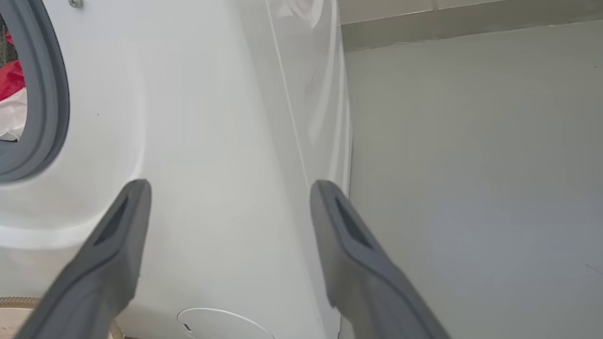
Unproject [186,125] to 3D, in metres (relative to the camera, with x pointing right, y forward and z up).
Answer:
(-0.069, 0.238, 0.026)

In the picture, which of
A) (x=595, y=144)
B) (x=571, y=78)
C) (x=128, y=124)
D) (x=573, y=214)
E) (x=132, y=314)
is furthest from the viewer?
(x=571, y=78)

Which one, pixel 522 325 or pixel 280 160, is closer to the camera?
pixel 280 160

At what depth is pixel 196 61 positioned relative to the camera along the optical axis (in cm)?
20.4

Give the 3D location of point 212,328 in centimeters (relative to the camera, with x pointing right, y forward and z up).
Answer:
(-9.7, 44.9, -17.4)

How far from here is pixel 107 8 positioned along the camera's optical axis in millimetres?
203

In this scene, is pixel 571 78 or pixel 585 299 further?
pixel 571 78

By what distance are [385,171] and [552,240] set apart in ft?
0.761

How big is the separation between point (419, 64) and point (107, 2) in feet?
2.545

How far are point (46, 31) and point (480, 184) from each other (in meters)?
0.606

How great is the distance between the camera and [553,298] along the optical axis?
51.7cm

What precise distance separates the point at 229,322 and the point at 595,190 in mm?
511

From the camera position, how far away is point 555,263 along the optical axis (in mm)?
547

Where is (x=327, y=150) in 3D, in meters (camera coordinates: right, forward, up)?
(0.027, 0.449, 0.021)

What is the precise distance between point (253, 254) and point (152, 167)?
109mm

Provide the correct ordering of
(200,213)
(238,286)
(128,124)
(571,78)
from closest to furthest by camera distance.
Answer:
1. (128,124)
2. (200,213)
3. (238,286)
4. (571,78)

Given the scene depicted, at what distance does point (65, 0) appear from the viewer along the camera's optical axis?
205mm

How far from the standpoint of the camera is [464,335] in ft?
1.616

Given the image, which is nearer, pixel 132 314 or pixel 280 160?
pixel 280 160

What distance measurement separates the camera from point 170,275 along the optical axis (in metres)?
0.374

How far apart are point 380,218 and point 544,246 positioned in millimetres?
195

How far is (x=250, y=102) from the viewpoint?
21.9 cm

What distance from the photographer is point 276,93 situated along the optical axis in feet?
0.817
